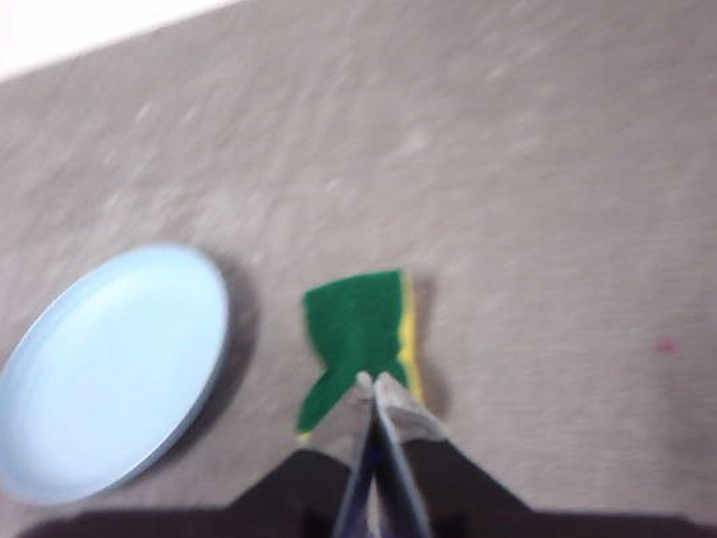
The distance from the camera to point (422, 293) is 38.0 cm.
The image puts point (103, 147) at a depth of 67.3 cm.
The camera sees the plate at (112, 365) at a depth of 45.3 cm.
The sponge at (357, 341) sits 34.1 cm from the camera.
The vector from the sponge at (357, 341) to the plate at (112, 365) has a length of 21.6 cm.
Measured in 3D, the distance from point (422, 293) to point (395, 5) is 35.1 cm.
The depth of point (345, 506) is 8.4 cm.
